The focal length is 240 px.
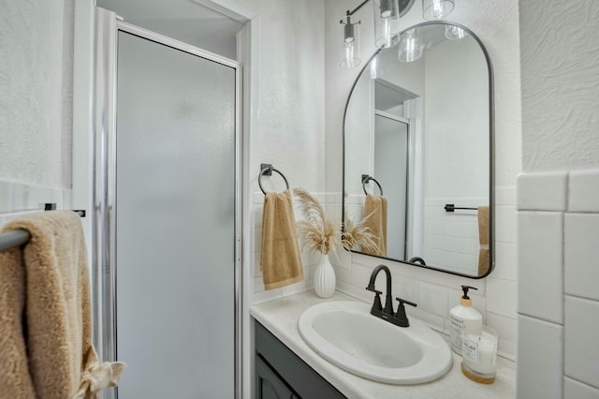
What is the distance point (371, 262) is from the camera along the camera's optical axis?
3.96 feet

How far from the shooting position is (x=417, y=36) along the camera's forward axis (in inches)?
40.1

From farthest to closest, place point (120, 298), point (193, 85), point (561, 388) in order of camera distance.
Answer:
point (193, 85), point (120, 298), point (561, 388)

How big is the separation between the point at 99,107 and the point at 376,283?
1.37 metres

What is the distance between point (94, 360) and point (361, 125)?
1.27m

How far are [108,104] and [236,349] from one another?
1214mm

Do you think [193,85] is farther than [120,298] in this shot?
Yes

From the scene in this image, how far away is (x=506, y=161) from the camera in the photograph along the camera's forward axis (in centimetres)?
79

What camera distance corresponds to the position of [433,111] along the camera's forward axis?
99 centimetres

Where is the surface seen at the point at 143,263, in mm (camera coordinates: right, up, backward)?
(-637, -262, -998)

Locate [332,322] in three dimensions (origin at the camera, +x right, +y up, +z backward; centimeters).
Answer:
(15, -54, -108)

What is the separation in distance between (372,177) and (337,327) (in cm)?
72

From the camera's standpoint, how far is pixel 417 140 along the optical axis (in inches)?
41.1

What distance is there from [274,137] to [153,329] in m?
1.02

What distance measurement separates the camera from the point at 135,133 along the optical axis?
0.99 meters

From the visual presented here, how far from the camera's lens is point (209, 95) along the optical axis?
1160 mm

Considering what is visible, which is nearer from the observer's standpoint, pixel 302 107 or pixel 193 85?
pixel 193 85

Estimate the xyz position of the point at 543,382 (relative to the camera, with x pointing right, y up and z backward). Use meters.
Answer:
(0.37, -0.28, -0.37)

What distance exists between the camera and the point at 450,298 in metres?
0.91

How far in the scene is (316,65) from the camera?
1.44 m

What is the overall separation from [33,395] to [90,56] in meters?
1.04

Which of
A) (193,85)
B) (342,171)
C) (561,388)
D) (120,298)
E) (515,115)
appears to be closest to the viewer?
(561,388)

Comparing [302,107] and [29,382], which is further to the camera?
[302,107]
